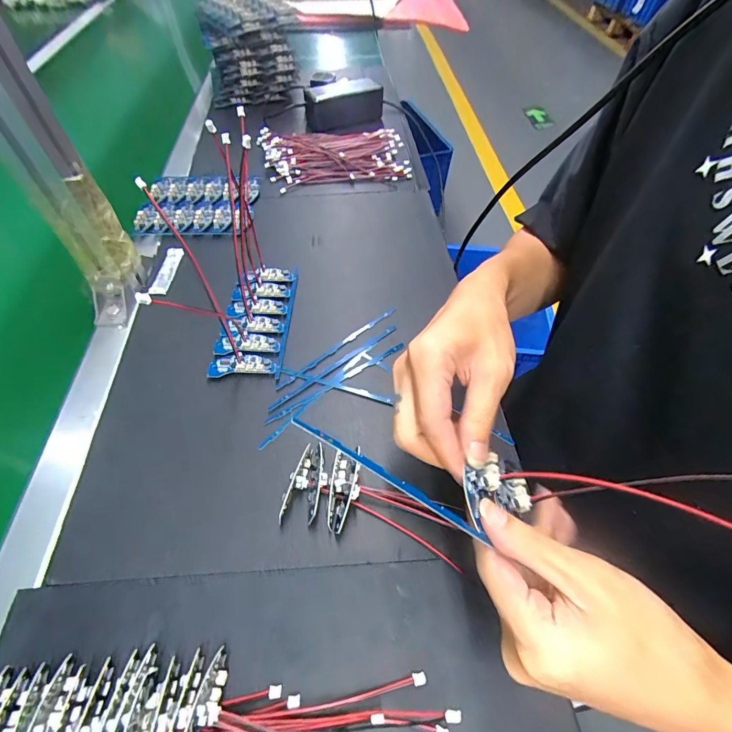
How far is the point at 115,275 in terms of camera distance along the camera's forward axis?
39.5cm

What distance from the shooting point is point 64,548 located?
0.269 metres

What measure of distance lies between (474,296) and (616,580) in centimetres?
17.7

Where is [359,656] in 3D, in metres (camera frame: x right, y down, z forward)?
(-0.005, 0.186, 0.239)

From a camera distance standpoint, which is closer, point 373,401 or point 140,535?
point 140,535

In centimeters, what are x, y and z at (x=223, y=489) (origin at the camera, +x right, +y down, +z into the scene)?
(-11.7, 10.0, 30.1)

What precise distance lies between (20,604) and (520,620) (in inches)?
12.74

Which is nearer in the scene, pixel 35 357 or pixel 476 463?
pixel 476 463

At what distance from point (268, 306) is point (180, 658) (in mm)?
309

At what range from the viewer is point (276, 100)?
718 mm

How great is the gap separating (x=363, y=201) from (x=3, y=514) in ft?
2.889

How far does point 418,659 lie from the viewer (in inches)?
9.38

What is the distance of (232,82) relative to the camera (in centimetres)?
67.8

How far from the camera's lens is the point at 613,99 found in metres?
0.255

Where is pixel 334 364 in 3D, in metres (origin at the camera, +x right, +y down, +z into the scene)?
(-0.032, -0.001, 0.374)

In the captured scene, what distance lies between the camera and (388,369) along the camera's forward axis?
37.5 centimetres

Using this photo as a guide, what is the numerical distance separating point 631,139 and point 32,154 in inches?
17.21

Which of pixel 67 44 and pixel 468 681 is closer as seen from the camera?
pixel 468 681

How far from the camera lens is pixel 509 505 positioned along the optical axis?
0.741ft

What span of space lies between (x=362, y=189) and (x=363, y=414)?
37.6 centimetres

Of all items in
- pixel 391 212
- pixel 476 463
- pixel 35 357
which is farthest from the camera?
pixel 35 357

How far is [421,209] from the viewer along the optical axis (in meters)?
0.552

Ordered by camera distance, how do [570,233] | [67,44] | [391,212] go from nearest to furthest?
[570,233] → [391,212] → [67,44]
